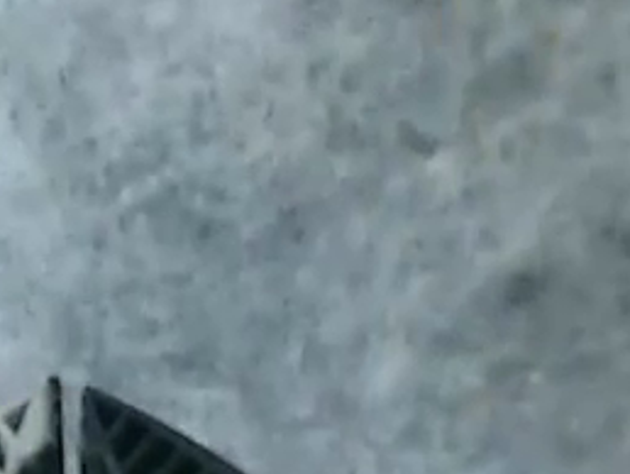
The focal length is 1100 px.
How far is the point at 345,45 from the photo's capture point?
0.131 meters

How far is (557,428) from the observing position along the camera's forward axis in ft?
0.461

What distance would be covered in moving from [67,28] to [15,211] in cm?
2.2

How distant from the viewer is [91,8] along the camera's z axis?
126 millimetres

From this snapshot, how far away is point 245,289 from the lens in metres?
0.133

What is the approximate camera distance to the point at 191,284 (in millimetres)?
132

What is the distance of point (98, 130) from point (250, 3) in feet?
0.075

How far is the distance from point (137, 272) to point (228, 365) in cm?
1.6

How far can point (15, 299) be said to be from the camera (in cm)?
13.0

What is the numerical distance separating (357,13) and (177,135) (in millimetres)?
25

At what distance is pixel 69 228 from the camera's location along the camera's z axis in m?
0.129

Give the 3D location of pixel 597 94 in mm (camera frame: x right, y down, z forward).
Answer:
(33, -17, 135)

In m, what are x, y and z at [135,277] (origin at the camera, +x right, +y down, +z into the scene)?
(-0.022, 0.005, 0.131)

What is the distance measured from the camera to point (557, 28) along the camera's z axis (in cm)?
13.4

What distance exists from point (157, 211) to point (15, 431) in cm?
3.3

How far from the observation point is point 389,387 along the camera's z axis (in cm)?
13.7

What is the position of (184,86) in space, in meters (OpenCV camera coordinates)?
(-0.015, -0.018, 0.129)
